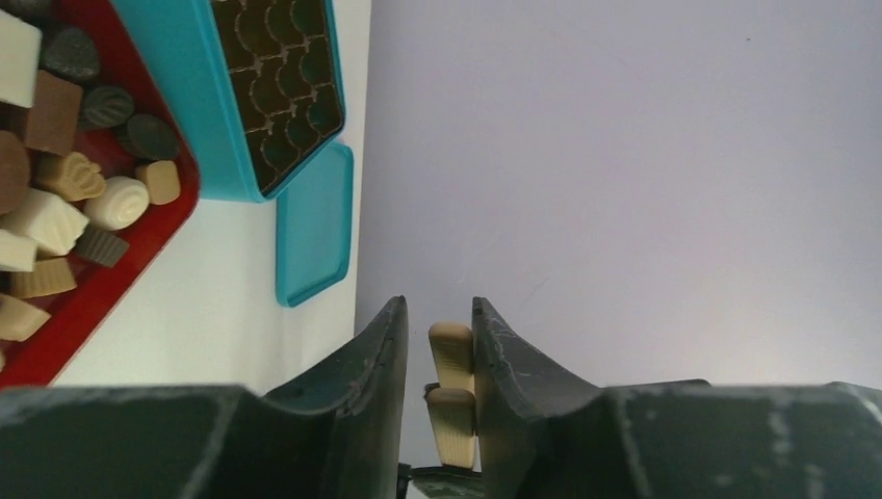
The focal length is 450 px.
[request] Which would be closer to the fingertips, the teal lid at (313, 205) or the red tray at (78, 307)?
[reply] The red tray.
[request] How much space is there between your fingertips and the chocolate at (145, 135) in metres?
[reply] 0.226m.
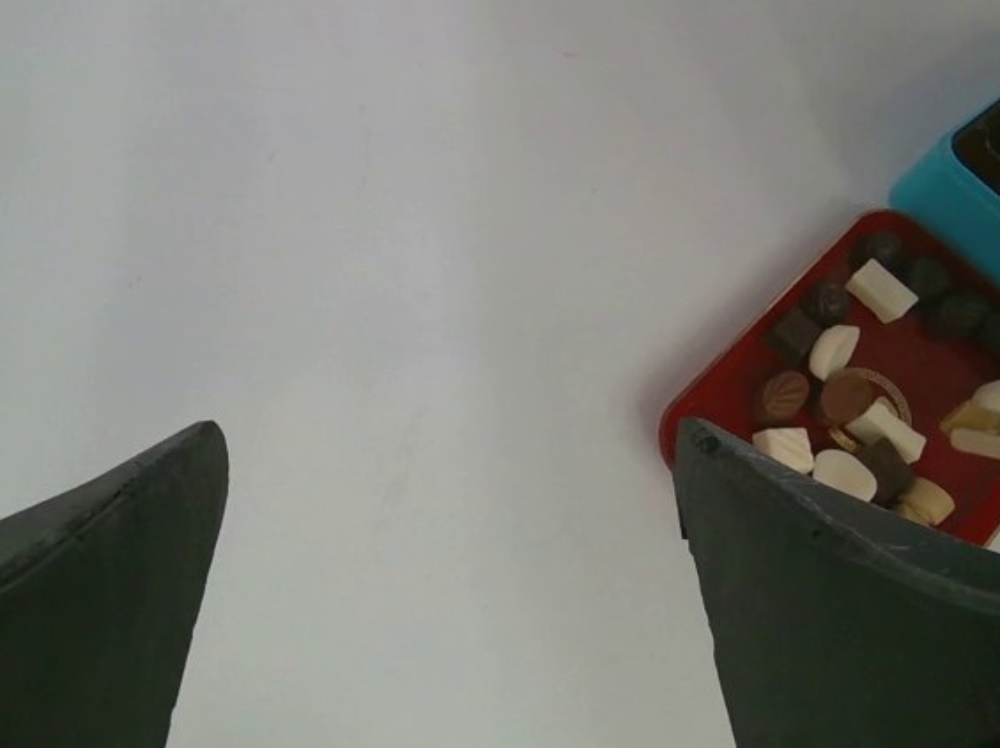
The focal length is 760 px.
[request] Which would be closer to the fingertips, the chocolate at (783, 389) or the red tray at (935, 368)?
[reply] The chocolate.
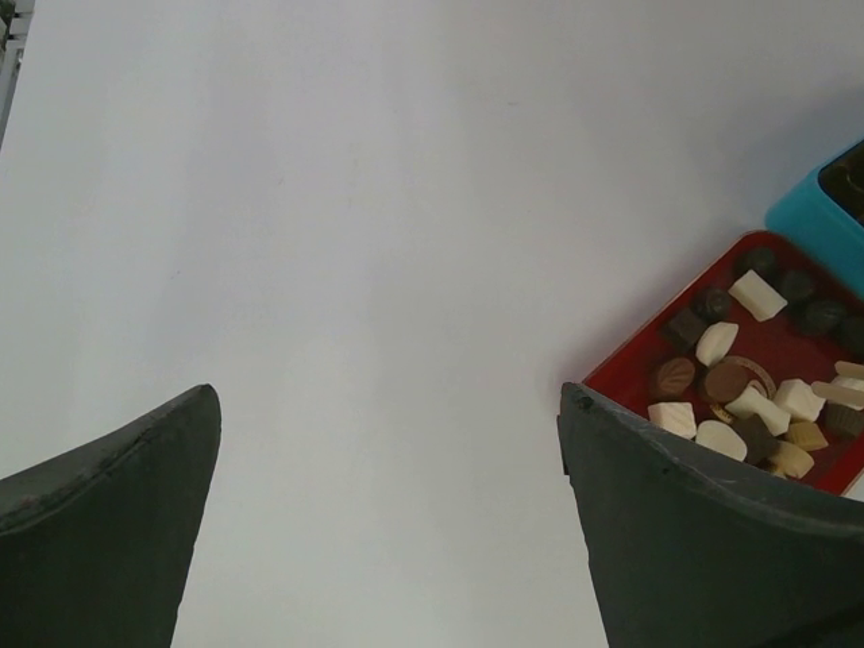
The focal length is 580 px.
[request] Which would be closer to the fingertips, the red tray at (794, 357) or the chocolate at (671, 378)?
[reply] The chocolate.
